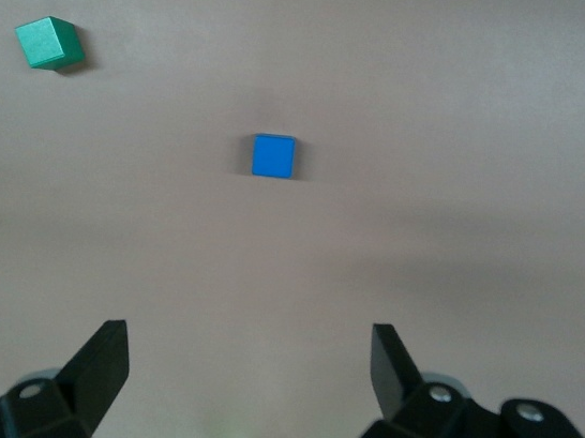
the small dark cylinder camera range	not in view
depth reading for the blue cube	51.2 cm
